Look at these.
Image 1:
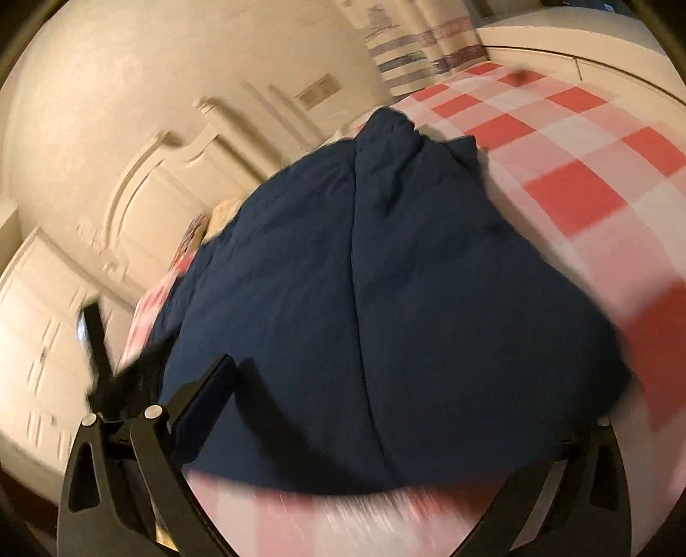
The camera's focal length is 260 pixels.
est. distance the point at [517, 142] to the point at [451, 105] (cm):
14.7
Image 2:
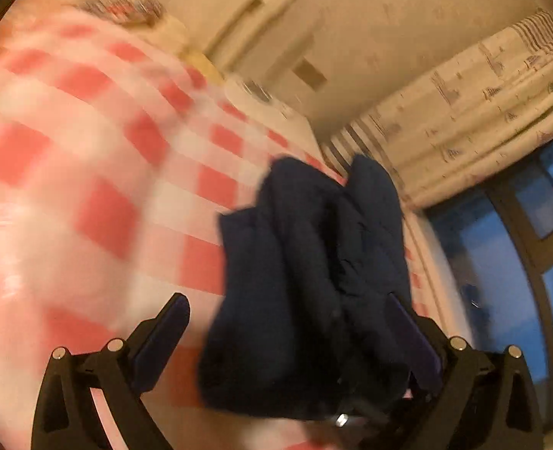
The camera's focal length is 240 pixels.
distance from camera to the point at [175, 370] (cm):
15.9
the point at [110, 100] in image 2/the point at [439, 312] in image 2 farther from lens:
point at [439, 312] in image 2
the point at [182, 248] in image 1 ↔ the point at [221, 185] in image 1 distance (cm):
36.5
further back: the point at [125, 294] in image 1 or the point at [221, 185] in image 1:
point at [125, 294] in image 1
